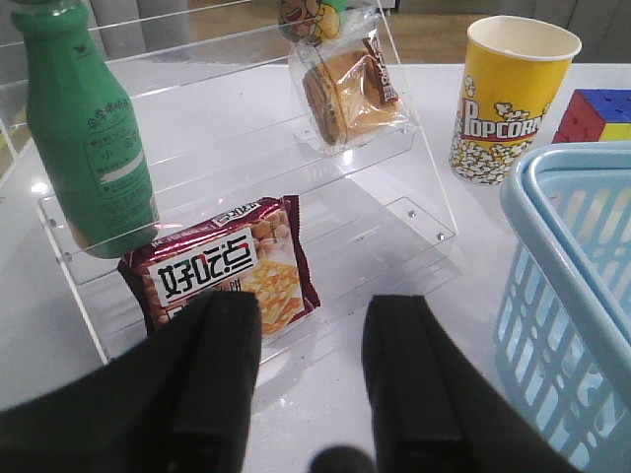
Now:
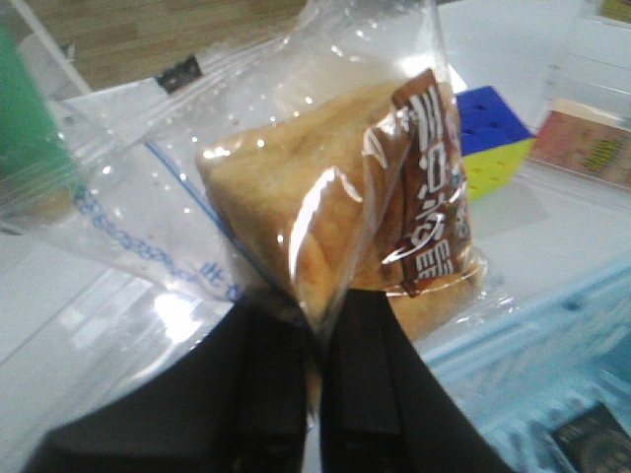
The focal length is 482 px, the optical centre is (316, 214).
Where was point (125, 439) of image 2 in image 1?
on the gripper
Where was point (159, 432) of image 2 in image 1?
on the gripper
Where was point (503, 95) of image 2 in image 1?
out of view
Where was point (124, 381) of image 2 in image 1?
hidden
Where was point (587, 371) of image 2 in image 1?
out of view
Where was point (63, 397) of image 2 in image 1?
hidden
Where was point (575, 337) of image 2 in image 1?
out of view
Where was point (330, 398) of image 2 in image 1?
on the gripper
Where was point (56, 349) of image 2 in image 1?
[252, 190]
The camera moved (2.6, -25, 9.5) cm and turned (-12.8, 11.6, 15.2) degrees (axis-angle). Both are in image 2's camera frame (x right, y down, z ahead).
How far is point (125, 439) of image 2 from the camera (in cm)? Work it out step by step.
Match in image 1: it moves with the camera, so can't triangulate
Depth by eye: about 6.3 cm
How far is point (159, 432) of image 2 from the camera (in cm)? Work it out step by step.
Match in image 1: it moves with the camera, so can't triangulate
Depth by eye: about 6.5 cm
